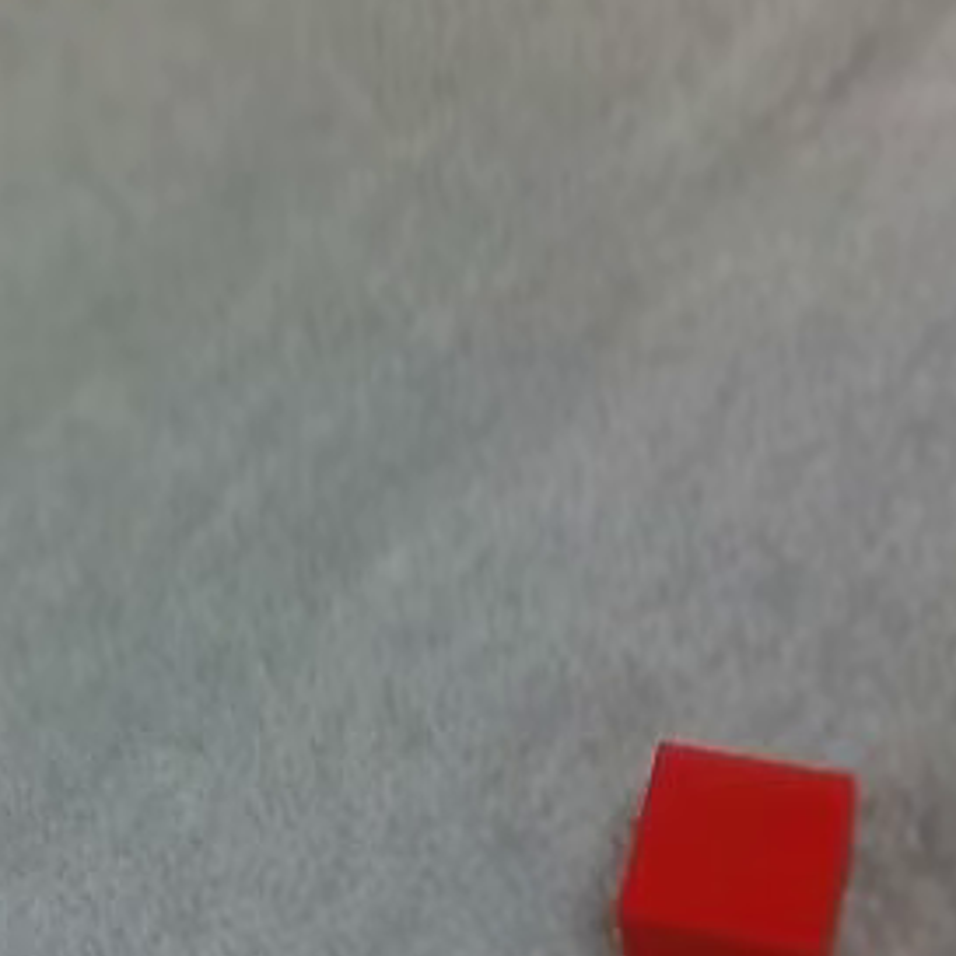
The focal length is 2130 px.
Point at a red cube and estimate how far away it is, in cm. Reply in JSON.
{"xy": [733, 884], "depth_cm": 41.1}
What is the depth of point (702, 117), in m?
0.537
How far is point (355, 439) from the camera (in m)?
0.519
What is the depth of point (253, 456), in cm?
52.4
